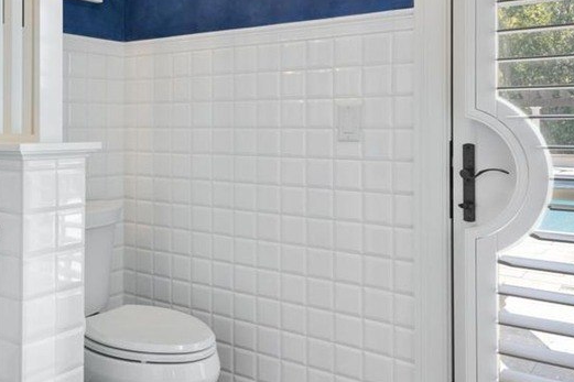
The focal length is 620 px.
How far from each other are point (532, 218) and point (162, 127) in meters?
1.36

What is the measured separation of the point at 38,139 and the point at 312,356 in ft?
3.86

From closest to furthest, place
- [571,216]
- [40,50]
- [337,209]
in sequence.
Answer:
[40,50] < [571,216] < [337,209]

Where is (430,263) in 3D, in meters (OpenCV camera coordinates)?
(0.40, 0.20, 1.88)

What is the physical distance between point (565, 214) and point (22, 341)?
4.47 ft

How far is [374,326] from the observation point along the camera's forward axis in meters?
2.00

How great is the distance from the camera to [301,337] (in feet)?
7.03

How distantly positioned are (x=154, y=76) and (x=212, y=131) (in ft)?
1.23

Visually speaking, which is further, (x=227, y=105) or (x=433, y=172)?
(x=227, y=105)

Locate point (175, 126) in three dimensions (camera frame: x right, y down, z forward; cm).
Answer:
(-44, -26, 237)

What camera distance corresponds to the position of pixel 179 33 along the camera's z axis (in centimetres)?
235

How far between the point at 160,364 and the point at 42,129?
78cm

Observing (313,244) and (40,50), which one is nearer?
(40,50)

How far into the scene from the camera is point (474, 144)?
1796 mm

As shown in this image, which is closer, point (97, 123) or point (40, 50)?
point (40, 50)

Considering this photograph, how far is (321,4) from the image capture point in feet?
6.60

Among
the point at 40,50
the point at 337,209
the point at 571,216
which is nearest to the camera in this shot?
the point at 40,50

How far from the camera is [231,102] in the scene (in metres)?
2.21

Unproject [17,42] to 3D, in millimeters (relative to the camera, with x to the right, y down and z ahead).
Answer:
(-682, -374, 1462)

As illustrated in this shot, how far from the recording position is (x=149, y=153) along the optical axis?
2.46m

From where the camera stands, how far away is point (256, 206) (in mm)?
2200

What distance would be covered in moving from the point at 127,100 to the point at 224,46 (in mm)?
540

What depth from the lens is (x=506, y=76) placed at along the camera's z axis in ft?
5.65
